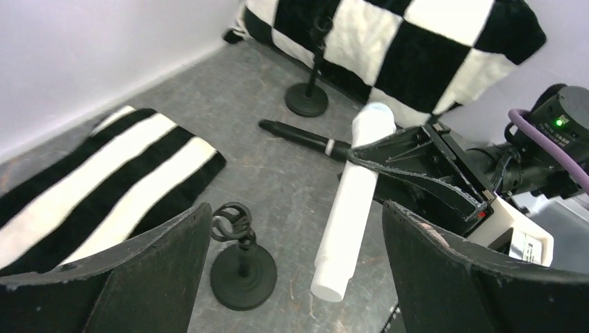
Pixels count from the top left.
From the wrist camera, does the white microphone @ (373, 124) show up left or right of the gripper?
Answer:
right
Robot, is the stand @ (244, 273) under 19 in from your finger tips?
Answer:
yes
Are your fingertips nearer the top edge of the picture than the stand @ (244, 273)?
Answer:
yes
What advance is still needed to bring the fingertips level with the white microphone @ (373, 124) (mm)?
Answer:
162 mm
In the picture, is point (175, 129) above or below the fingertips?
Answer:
above
